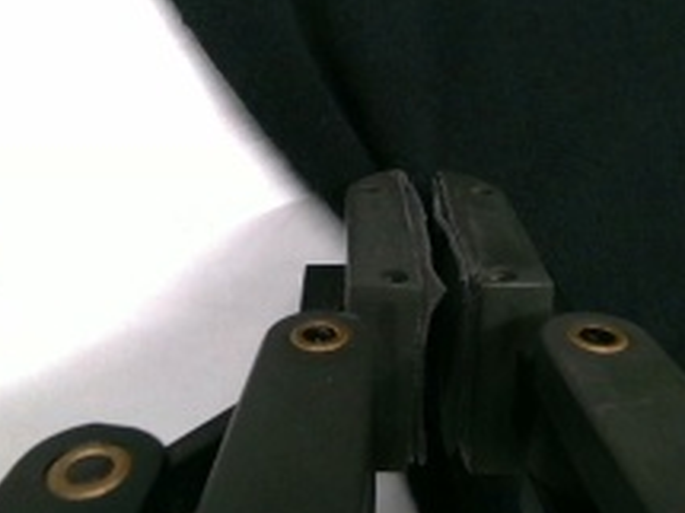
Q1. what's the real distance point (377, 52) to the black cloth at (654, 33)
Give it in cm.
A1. 8.0 cm

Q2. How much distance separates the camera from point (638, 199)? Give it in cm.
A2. 17.3 cm

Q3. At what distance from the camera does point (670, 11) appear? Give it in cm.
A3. 17.3 cm

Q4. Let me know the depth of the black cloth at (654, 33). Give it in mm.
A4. 172 mm

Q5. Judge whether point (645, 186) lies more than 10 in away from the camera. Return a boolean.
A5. false

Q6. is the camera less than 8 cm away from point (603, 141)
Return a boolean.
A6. false

